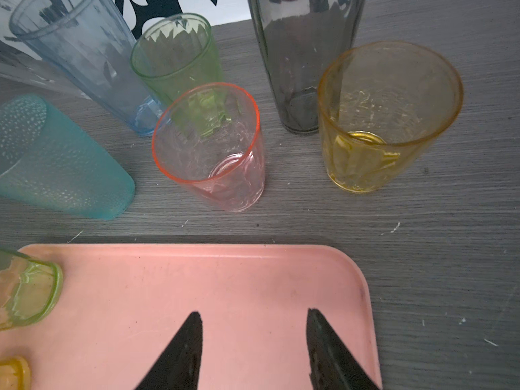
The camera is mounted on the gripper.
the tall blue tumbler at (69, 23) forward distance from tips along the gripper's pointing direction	6.0 in
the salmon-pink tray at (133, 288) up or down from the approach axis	down
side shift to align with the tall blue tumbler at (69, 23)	left 5.7 in
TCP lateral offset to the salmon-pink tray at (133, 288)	left 4.6 in
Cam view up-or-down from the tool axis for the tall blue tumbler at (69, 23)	up
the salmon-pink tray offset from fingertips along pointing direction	3.8 in
